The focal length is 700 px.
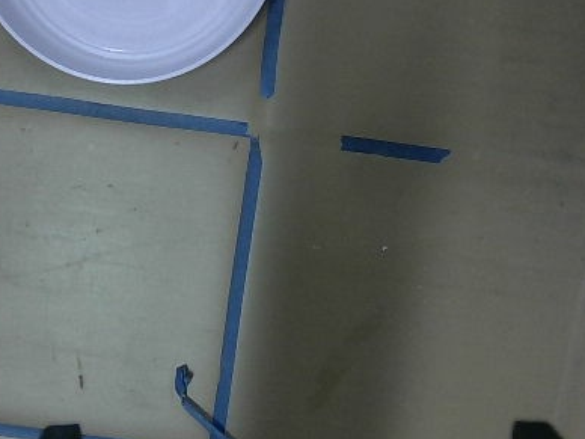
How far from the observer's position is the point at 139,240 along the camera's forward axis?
480mm

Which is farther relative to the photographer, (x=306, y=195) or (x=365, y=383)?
(x=365, y=383)

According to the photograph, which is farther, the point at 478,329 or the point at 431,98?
the point at 478,329

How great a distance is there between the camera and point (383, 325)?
500 millimetres

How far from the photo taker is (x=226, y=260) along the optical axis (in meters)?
0.48

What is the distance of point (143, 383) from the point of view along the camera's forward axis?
0.50m

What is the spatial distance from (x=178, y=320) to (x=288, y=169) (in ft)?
0.43

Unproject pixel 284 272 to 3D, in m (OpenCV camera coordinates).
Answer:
(-0.006, 0.037, 0.489)

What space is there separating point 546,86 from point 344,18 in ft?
0.47

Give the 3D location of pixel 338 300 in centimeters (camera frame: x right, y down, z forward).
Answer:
(3.2, 5.7, 49.5)

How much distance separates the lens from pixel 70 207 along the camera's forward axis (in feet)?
1.55

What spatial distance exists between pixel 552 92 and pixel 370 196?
138 mm

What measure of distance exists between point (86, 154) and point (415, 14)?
238mm

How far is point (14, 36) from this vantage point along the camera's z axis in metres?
0.45

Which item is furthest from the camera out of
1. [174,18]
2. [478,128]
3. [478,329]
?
[478,329]

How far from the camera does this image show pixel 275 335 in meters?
0.50

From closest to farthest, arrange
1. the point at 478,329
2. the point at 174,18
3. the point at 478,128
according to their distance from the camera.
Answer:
the point at 174,18 < the point at 478,128 < the point at 478,329

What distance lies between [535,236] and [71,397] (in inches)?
13.62

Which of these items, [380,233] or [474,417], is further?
[474,417]

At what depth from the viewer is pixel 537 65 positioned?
1.528ft

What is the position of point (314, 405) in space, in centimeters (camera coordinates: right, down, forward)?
(1.5, 13.2, 51.1)

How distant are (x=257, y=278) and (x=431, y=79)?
180 millimetres

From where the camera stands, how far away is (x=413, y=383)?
1.675 ft
